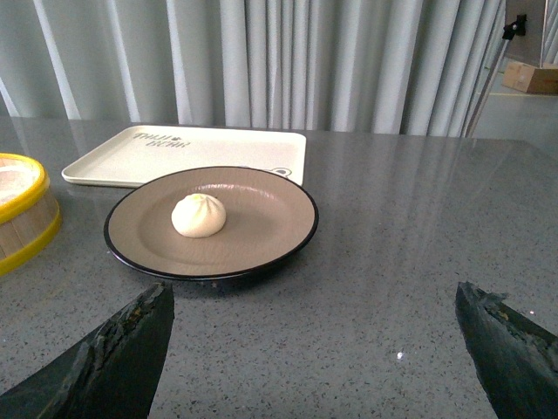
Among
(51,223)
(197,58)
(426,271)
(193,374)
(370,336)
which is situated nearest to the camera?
(193,374)

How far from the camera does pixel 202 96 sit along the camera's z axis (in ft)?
2.57

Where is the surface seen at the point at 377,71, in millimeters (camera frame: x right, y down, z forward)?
(212, -307, 744)

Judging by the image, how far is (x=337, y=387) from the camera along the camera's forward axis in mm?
254

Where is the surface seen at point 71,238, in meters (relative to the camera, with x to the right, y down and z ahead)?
(-0.248, 0.030, 0.411)

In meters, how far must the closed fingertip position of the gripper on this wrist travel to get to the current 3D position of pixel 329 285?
0.26

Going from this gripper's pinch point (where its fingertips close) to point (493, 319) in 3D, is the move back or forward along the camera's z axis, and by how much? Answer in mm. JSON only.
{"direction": "back", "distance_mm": 17}

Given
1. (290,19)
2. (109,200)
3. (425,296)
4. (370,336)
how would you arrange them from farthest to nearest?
1. (290,19)
2. (109,200)
3. (425,296)
4. (370,336)

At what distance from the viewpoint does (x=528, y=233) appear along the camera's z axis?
1.435ft

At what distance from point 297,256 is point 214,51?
21.89 inches

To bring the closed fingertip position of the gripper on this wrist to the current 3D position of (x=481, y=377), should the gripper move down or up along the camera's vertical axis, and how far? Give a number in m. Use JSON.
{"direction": "down", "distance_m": 0.020}

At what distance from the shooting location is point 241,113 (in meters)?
0.78

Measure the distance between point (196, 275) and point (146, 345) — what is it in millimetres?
211

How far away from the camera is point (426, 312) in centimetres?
32.0

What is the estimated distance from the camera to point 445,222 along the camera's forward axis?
0.46 m

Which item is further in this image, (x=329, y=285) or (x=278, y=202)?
(x=278, y=202)

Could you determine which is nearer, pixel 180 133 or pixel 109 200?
pixel 109 200

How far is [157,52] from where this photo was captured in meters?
0.77

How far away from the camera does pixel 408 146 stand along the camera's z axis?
0.71 metres

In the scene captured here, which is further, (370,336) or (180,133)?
(180,133)

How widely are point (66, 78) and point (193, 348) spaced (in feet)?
2.48

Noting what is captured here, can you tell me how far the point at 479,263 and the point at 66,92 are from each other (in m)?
0.88

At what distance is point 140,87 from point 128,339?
2.690 feet

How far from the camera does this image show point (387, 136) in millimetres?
764

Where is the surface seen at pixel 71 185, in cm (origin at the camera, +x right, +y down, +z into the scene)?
(-32.4, -4.4, 53.6)

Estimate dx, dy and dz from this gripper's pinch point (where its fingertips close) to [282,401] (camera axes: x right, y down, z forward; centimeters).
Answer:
(-0.5, 11.0, 14.3)

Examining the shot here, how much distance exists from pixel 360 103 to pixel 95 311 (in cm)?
66.9
